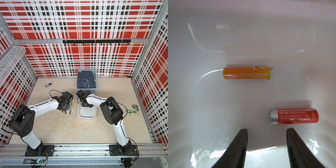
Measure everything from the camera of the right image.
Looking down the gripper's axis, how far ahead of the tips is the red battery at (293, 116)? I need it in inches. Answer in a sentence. The forward distance from the fingertips along the tool axis to the red battery at (293, 116) is 0.3 in.
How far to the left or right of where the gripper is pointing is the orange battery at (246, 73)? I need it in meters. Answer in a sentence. Taken left-right from the claw, the orange battery at (246, 73) is located 0.019 m left.
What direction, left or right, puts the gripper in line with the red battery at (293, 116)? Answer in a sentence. With the gripper as reference, the red battery at (293, 116) sits to the right.
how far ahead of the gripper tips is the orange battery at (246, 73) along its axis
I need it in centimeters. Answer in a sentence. The gripper's remaining advance to be level with the orange battery at (246, 73) is 1.9 cm.
